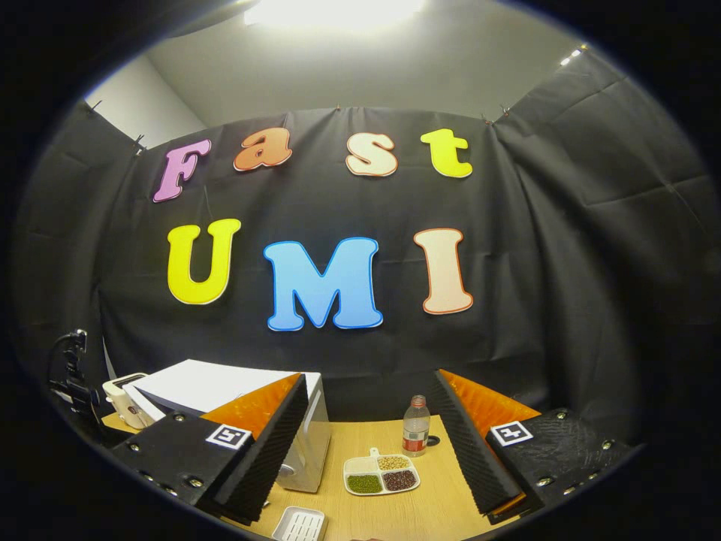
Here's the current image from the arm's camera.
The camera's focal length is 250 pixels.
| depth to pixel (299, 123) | 77 centimetres |
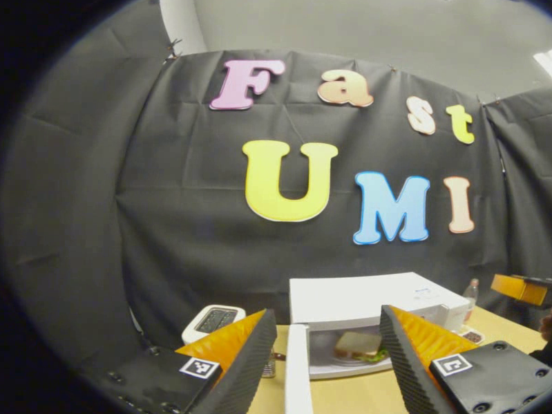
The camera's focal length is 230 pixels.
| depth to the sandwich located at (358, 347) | 47 centimetres |
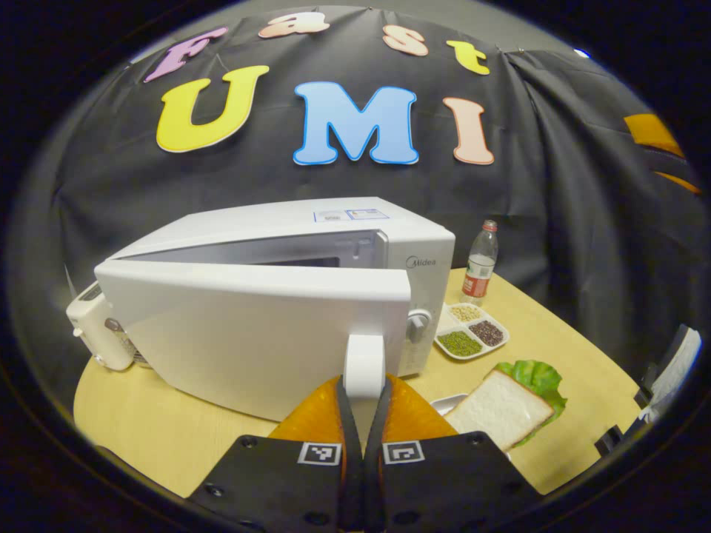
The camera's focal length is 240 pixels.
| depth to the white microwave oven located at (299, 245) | 23 centimetres |
